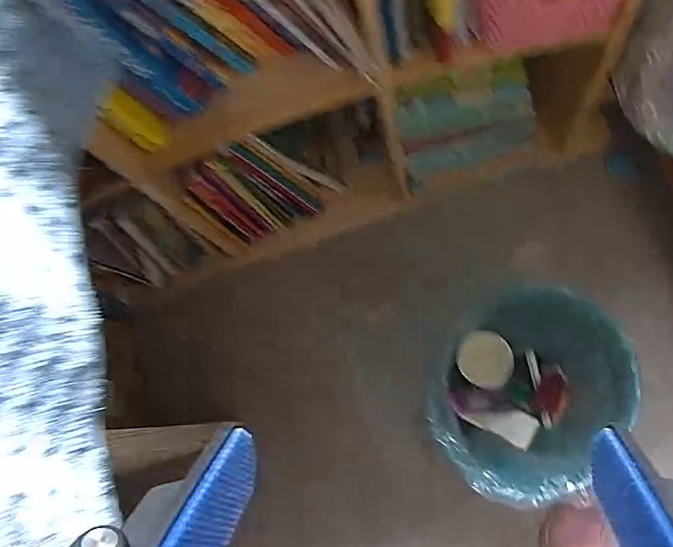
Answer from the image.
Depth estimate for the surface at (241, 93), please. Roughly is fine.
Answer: 565 mm.
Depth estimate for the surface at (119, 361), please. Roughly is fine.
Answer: 810 mm.
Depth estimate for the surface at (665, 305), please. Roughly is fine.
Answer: 778 mm.
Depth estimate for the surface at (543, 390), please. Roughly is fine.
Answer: 711 mm.
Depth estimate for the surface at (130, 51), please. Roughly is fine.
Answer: 442 mm.
